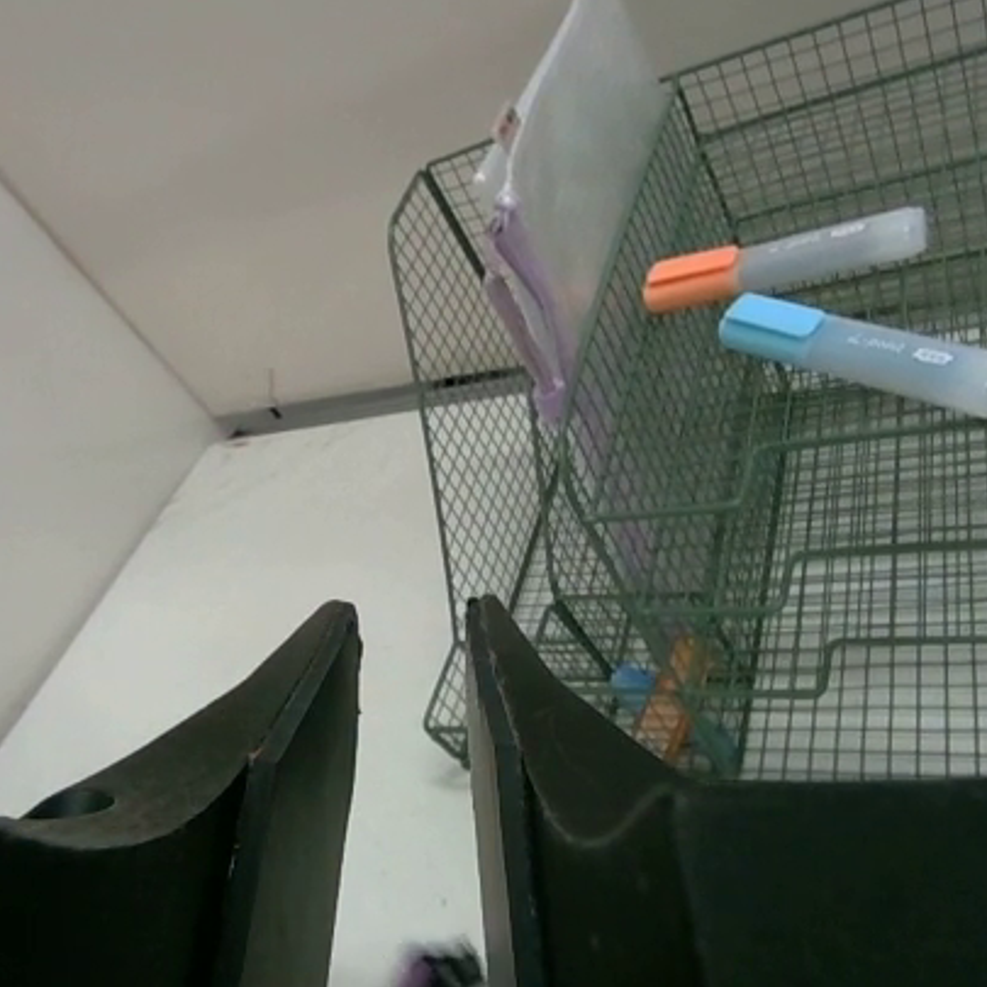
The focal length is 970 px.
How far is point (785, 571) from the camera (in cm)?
56.3
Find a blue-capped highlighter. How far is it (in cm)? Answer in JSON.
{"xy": [871, 352], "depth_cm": 34.0}
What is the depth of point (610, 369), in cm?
42.1
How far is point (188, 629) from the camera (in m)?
0.854
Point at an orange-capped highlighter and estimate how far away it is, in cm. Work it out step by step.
Position in the image: (783, 266)
Edge pixels: (644, 292), (928, 231)
Size in pixels = sqrt((928 - 644)^2 + (292 - 231)^2) = 290 px
Real size ≈ 11.4 cm
Depth = focal length * real size / size in pixels = 970 * 11.4 / 290 = 38.1 cm
